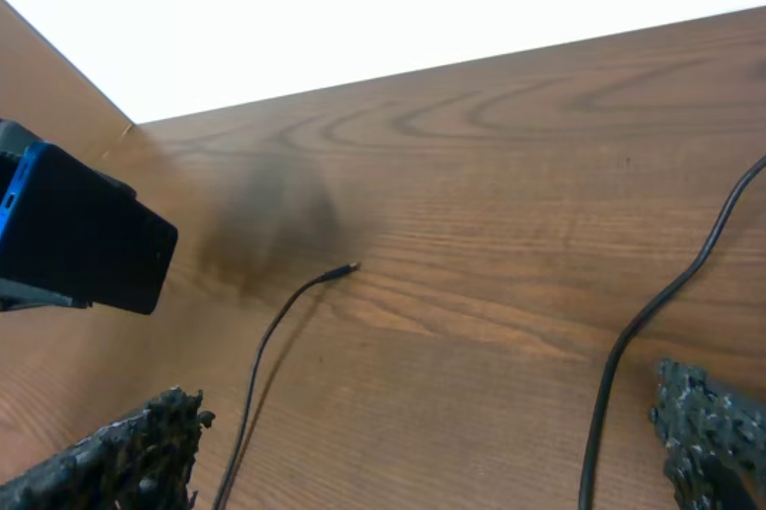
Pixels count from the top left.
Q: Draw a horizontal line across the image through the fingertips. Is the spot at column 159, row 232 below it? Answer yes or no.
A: No
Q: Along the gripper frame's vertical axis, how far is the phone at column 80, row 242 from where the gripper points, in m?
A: Down 0.035 m
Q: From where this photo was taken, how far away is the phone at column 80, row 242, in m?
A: 0.268 m
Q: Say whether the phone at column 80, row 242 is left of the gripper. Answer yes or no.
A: Yes
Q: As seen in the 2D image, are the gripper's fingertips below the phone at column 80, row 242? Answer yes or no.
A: Yes
